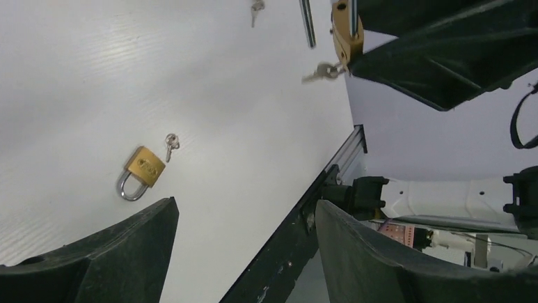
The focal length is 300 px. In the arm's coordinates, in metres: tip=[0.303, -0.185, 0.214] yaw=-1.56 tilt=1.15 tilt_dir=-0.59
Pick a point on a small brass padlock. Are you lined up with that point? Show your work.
Small brass padlock: pixel (145, 166)
Spot straight below the gripper: (77, 182)
Gap right in the picture ≈ 0.066 m
Gap up in the picture ≈ 0.014 m
Picture right, in the arm's axes = (cos(yaw), sin(yaw)) = (cos(-1.56), sin(-1.56)) = (0.011, -1.000)
Picture up, in the arm's axes = (-sin(yaw), cos(yaw)) = (1.000, 0.011)
Move = gap right × picture right + gap up × picture up = 0.066 × (0.011, -1.000) + 0.014 × (1.000, 0.011) = (0.015, -0.066) m
Target = tip + move = (0.303, -0.185) + (0.015, -0.066) = (0.318, -0.251) m
Distance to move = √(0.015² + (-0.066)²) = 0.068 m
Lined up (within 0.02 m)? 0.068 ≥ 0.02, so no
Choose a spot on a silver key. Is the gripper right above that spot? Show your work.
Silver key: pixel (171, 139)
Spot straight below the gripper: (77, 182)
Gap right in the picture ≈ 0.108 m
Gap up in the picture ≈ 0.047 m
Picture right, in the arm's axes = (cos(yaw), sin(yaw)) = (cos(-1.56), sin(-1.56)) = (0.011, -1.000)
Picture up, in the arm's axes = (-sin(yaw), cos(yaw)) = (1.000, 0.011)
Move = gap right × picture right + gap up × picture up = 0.108 × (0.011, -1.000) + 0.047 × (1.000, 0.011) = (0.048, -0.107) m
Target = tip + move = (0.303, -0.185) + (0.048, -0.107) = (0.351, -0.292) m
Distance to move = √(0.048² + (-0.107)²) = 0.117 m
Lined up (within 0.02 m)? 0.117 ≥ 0.02, so no
